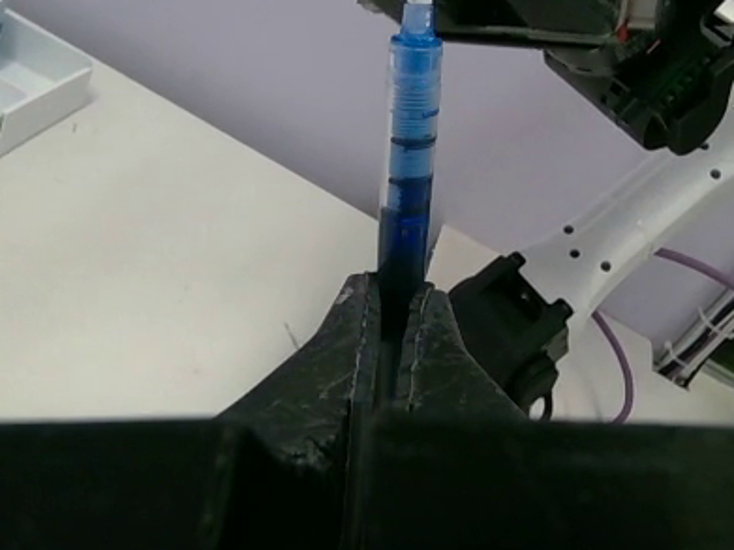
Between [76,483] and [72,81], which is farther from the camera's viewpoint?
[72,81]

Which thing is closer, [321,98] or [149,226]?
[149,226]

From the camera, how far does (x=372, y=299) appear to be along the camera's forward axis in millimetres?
133

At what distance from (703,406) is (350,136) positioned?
1.559 feet

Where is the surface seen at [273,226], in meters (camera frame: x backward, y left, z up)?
(-0.677, 0.084, 0.045)

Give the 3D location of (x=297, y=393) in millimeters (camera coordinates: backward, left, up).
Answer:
(-92, 8, -14)

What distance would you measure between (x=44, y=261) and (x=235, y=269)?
0.143m

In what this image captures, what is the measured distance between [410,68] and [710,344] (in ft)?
2.429

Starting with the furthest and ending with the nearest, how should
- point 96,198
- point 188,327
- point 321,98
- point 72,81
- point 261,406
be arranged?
point 321,98 > point 72,81 > point 96,198 > point 188,327 > point 261,406

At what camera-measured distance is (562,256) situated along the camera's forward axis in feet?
1.566

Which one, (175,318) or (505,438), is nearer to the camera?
(505,438)

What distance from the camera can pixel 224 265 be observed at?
1.998ft

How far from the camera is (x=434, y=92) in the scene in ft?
0.412

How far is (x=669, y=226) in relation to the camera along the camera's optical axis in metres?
0.470

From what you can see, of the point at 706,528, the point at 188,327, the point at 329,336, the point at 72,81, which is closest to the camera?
the point at 706,528

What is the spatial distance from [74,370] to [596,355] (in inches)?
19.79

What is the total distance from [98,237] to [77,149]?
0.363ft

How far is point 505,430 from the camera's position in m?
0.034

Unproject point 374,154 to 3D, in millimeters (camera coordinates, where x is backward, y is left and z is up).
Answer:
(-777, -8, 128)

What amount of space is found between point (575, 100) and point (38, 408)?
20.85 inches

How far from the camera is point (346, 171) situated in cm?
79.5

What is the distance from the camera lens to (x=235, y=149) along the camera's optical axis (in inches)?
29.43

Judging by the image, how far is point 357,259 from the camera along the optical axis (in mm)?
696
